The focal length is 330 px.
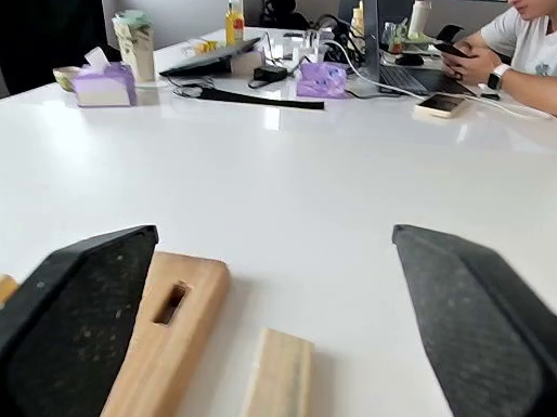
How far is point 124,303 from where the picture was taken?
0.268 ft

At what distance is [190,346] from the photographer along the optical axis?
0.617 ft

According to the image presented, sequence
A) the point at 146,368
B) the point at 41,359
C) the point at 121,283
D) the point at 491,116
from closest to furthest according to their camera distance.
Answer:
the point at 41,359 → the point at 121,283 → the point at 146,368 → the point at 491,116

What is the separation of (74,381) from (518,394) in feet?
0.257

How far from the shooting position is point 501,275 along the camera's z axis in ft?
0.200

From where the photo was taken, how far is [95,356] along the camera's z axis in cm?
6.9

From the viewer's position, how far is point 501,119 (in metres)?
0.668

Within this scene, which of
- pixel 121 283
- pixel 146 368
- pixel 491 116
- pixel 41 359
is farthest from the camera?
pixel 491 116

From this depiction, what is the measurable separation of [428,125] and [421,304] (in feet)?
2.042

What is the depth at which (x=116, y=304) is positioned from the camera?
0.258 feet

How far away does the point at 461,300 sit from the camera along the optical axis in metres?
0.064

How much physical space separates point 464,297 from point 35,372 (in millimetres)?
78

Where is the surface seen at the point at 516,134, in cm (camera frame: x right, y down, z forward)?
(43.9, -13.6, 59.8)

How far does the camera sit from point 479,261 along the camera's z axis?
6.5 cm

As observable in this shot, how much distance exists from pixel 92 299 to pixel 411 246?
7.7 cm

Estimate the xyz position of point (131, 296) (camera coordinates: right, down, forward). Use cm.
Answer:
(-3.8, 2.3, 8.6)

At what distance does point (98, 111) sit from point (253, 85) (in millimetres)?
349

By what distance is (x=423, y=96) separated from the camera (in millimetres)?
766

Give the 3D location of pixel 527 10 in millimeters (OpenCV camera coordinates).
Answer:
(654, -521, 851)

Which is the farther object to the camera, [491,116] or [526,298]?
[491,116]

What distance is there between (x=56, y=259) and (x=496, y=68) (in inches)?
41.00
